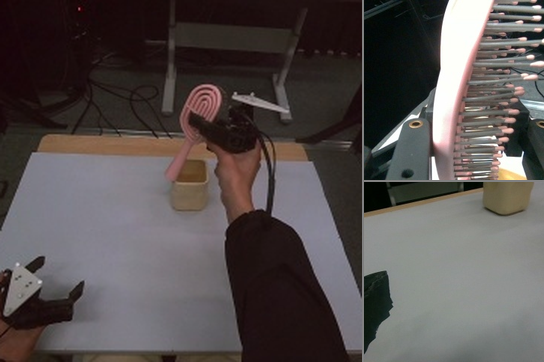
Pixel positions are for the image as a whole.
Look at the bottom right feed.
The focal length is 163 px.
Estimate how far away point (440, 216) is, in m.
0.365
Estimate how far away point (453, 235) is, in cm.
29.8
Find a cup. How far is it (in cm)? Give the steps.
Position in the image: (508, 196)
Endpoints: (482, 198), (529, 198)
Size in the image = 529 - 482 = 47 px
Real size ≈ 9.8 cm
Distance = focal length × real size / size in the image = 163 × 9.8 / 47 = 34.0 cm
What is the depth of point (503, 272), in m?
0.215
